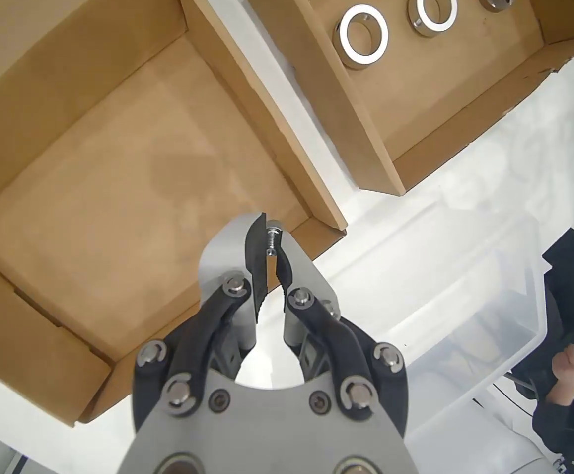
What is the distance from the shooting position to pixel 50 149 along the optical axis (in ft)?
0.596

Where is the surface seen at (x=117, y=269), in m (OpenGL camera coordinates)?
(-0.174, -0.033, -0.227)

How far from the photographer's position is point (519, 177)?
327mm

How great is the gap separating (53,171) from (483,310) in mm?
571

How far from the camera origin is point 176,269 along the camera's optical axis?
243 millimetres

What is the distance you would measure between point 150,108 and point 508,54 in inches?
15.78

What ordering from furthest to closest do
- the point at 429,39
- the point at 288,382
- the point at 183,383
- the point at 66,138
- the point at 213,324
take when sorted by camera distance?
the point at 288,382 → the point at 429,39 → the point at 66,138 → the point at 213,324 → the point at 183,383

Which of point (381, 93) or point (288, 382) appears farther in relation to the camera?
point (288, 382)

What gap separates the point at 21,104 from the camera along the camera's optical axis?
13.6 cm

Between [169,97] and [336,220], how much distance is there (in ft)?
0.594

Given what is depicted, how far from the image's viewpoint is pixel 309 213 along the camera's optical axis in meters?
0.258

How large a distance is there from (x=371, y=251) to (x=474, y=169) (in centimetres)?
16.7

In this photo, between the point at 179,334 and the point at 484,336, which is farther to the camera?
the point at 484,336

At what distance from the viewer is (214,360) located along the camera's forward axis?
0.242ft

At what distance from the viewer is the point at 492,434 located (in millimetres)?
358

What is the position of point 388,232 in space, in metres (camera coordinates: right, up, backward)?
(0.123, 0.005, -0.297)

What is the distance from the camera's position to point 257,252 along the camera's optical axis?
0.121 metres

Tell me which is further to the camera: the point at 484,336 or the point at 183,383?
the point at 484,336

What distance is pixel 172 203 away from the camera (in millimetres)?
223

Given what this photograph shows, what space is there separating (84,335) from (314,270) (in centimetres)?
28.3

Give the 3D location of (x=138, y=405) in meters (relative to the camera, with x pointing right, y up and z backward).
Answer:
(-0.040, -0.045, -0.059)

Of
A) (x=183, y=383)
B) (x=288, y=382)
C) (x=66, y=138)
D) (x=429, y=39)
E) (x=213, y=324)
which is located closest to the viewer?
(x=183, y=383)

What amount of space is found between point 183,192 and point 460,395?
398 millimetres
